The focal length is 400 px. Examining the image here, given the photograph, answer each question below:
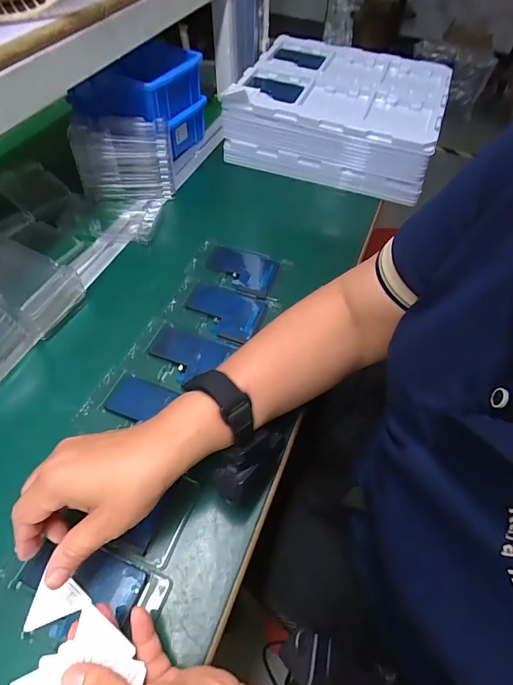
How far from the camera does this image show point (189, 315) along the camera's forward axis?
1.529ft

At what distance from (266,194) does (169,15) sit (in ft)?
0.864

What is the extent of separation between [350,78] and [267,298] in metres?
0.436

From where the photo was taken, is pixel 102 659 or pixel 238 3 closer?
pixel 102 659

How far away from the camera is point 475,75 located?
1.945m

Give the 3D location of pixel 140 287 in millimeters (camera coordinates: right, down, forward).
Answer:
(-150, -71, 512)

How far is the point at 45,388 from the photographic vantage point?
15.97 inches

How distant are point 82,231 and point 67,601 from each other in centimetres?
43.1

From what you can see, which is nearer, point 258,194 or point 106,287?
point 106,287

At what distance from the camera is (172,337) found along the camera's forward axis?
447mm

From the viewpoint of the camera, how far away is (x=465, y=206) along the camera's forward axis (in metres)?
0.269

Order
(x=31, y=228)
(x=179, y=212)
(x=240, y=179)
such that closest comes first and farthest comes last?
1. (x=31, y=228)
2. (x=179, y=212)
3. (x=240, y=179)

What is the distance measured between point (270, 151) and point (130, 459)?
0.539m

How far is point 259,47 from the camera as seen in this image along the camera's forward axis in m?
0.736

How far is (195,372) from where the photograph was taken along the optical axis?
42.3cm

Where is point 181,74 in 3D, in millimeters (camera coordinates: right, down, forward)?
(-109, -392, 583)

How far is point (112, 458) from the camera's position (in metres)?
0.269

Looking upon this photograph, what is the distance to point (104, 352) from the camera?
451 mm

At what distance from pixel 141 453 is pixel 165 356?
0.555ft

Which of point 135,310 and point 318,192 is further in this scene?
point 318,192

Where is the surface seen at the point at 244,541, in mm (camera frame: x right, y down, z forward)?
(-10, 168, 335)

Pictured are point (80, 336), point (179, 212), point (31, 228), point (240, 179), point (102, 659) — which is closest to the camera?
point (102, 659)

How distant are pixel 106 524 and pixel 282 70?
2.334 feet
